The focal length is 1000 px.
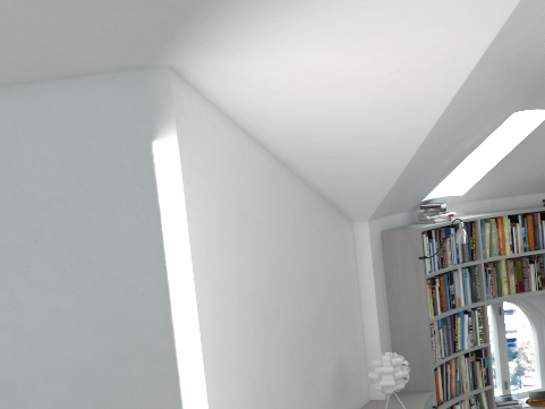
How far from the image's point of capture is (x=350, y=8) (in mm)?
4929

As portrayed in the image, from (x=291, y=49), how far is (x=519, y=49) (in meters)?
1.36

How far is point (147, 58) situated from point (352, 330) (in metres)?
3.19

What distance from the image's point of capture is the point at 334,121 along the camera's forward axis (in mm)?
6240

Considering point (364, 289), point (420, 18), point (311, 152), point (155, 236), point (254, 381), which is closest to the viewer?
point (420, 18)

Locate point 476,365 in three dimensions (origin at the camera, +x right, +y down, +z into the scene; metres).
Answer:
(1.84, 1.45, 8.89)

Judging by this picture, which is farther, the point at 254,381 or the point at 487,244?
the point at 487,244

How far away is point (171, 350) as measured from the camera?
586cm

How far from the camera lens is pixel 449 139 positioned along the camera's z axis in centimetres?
702

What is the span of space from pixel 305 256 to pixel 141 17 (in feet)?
8.30

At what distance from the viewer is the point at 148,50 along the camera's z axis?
5.56 metres

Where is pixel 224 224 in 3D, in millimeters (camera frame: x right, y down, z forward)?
(-283, 125, 6140)

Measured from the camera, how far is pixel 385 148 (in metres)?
6.58

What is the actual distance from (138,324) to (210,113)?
51.6 inches

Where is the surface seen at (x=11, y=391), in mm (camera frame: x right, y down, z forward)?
(-1598, 1158, 6365)

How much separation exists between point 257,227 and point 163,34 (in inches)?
64.1

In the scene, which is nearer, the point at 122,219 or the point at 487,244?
the point at 122,219

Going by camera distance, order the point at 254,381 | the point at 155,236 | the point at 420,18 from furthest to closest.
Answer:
the point at 254,381
the point at 155,236
the point at 420,18

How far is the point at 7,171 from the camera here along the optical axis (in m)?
6.23

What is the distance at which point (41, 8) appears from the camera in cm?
523

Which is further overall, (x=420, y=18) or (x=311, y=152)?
(x=311, y=152)

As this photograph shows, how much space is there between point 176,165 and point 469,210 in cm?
424

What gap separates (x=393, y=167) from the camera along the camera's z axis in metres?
6.88
